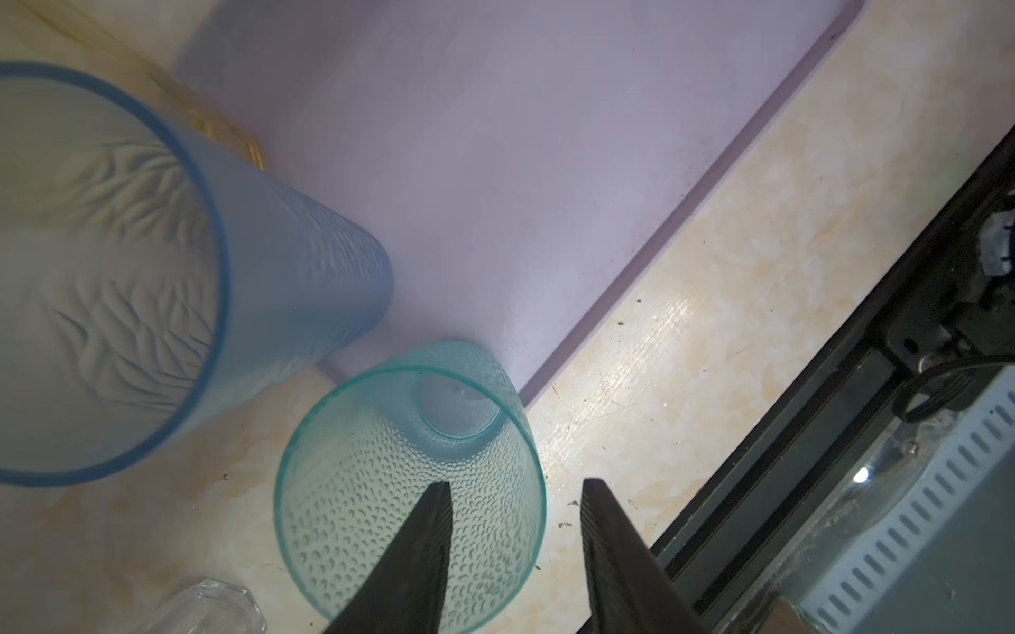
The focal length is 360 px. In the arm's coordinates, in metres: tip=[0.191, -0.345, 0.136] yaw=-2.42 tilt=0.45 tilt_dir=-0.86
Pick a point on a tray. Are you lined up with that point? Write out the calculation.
Tray: pixel (523, 137)
Going straight down, the gripper lands at: (509, 388)
Offset right in the image: about 0.008 m
Offset up in the image: about 0.139 m
Image right, in the arm's axes = (cos(yaw), sin(yaw)) = (cos(-2.42), sin(-2.42)) = (-0.751, -0.661)
Image up, in the arm's axes = (-sin(yaw), cos(yaw)) = (0.661, -0.751)
Move = offset right * image right + offset up * image up = 0.008 * (-0.751, -0.661) + 0.139 * (0.661, -0.751) = (0.086, -0.110) m
Goal = tip + move = (0.191, -0.345) + (0.086, -0.110) = (0.277, -0.455) m
Distance to move = sqrt(0.086^2 + (-0.110)^2) = 0.140 m
Lined up (within 0.02 m)? 0.140 >= 0.02, so no
